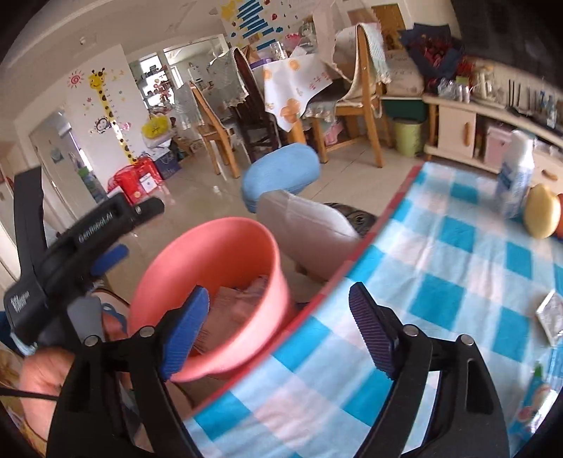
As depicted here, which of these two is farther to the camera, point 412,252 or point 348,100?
point 348,100

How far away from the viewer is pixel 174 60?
11.521ft

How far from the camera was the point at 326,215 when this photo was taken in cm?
31.3

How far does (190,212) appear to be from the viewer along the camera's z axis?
1588mm

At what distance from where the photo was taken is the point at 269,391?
0.525 ft

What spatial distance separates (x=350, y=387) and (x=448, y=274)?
0.164 metres

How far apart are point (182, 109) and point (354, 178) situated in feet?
4.773

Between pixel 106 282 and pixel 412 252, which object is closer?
pixel 412 252

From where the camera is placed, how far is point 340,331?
0.189 meters

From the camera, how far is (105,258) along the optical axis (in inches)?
7.07

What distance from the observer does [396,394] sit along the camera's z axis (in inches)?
1.63

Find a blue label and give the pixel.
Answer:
(516, 176)

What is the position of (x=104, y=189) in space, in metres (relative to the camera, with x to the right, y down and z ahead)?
(-2.403, -0.564, 2.234)

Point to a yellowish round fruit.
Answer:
(540, 215)

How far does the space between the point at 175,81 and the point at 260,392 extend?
178.34 inches

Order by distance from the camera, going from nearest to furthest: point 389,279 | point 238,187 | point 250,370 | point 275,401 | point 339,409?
point 339,409 < point 275,401 < point 250,370 < point 389,279 < point 238,187

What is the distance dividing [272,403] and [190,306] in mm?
141

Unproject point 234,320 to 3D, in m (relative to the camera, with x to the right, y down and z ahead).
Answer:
(-0.067, 0.139, 0.305)

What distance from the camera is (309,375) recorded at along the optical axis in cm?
16.4
